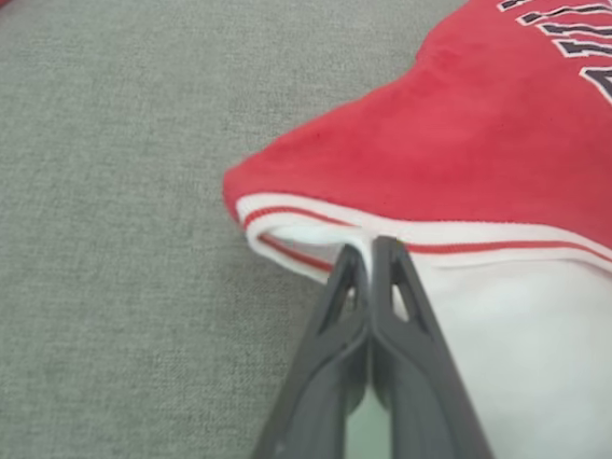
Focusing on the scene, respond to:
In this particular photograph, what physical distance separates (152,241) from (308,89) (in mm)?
104

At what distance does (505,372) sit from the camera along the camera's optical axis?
12.5cm

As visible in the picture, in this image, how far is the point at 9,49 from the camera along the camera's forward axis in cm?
24.8

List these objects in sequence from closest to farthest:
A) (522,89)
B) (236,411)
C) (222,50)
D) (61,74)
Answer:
(236,411)
(522,89)
(61,74)
(222,50)

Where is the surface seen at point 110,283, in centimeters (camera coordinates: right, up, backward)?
(-6.2, -1.7, -17.2)

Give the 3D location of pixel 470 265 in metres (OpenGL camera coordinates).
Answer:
(0.044, -0.010, -0.136)

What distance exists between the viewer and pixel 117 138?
0.212m

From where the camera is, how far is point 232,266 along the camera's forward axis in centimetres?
17.8

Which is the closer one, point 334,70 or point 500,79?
point 500,79

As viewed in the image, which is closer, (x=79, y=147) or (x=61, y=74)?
(x=79, y=147)

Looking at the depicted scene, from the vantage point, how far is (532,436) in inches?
4.78

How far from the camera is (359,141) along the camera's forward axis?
172mm

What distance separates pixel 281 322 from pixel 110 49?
164 mm

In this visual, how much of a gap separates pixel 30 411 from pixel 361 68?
0.197 m

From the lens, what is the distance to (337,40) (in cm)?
27.3

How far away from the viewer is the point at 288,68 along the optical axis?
0.252 metres

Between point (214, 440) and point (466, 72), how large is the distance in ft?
0.517

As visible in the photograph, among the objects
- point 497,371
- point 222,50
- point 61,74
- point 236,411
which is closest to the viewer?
point 497,371

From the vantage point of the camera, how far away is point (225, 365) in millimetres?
159

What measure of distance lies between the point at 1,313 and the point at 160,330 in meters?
0.047

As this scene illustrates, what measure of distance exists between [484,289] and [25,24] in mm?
252

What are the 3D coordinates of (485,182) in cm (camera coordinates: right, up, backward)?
(6.0, 1.6, -16.9)

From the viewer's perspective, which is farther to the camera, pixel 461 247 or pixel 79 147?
pixel 79 147
